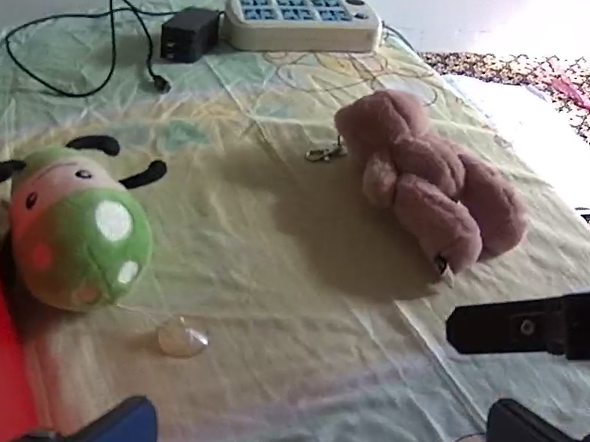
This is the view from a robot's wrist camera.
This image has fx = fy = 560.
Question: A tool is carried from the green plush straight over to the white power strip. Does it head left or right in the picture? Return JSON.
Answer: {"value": "right"}

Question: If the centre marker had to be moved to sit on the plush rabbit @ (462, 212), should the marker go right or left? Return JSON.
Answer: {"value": "right"}

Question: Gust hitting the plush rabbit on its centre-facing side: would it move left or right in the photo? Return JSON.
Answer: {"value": "right"}

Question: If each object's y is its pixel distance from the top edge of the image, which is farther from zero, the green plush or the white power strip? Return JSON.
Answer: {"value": "the green plush"}

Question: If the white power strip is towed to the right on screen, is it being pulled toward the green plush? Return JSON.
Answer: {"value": "no"}

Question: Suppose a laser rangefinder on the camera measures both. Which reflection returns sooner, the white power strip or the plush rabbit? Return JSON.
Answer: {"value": "the plush rabbit"}

